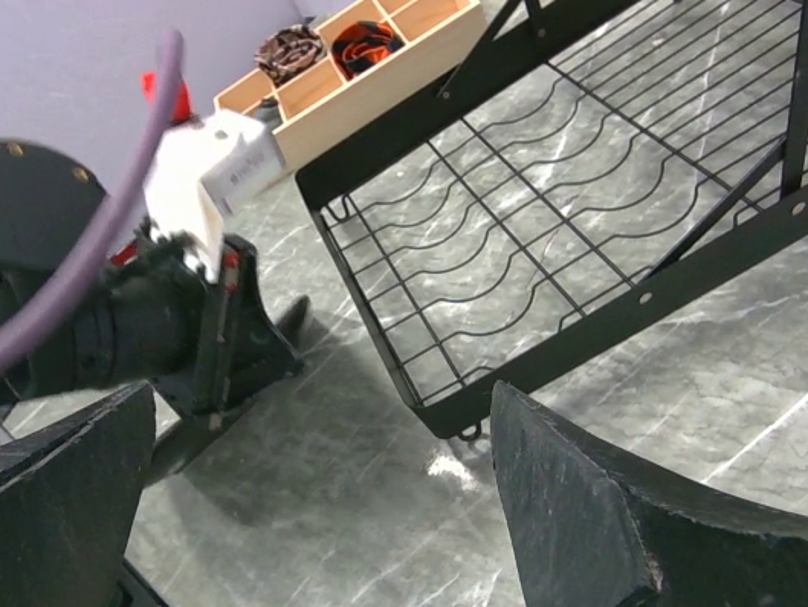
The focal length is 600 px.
Approach-axis distance from fingertips to the rack near (611, 159), please.
Approx. 0.325 m.
How should I move, left or right, to get my gripper in line with the rack near (611, 159)?
Going by the photo, right.
